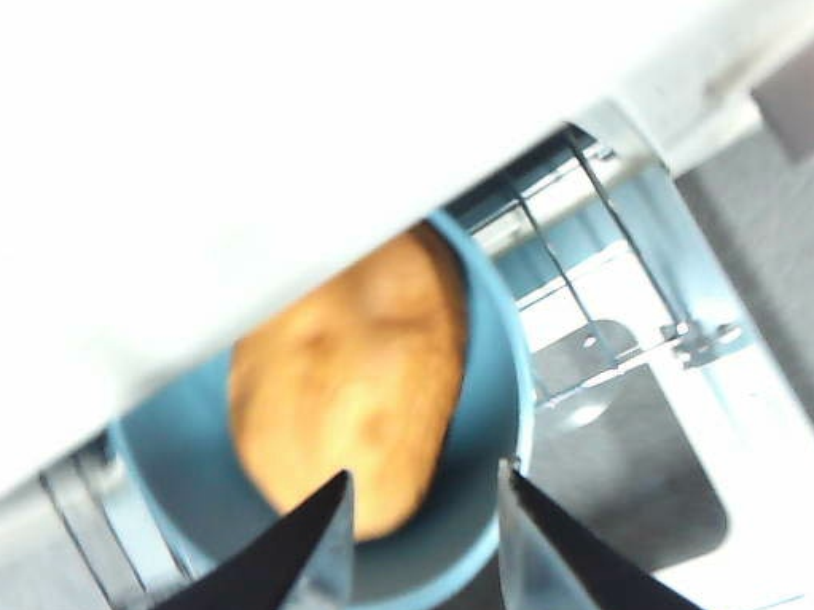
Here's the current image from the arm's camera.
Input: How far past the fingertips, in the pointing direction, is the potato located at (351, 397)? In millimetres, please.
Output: Roughly 40 mm
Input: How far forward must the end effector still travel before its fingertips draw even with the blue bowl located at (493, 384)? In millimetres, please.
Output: Roughly 55 mm
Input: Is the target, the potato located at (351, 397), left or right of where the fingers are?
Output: Left
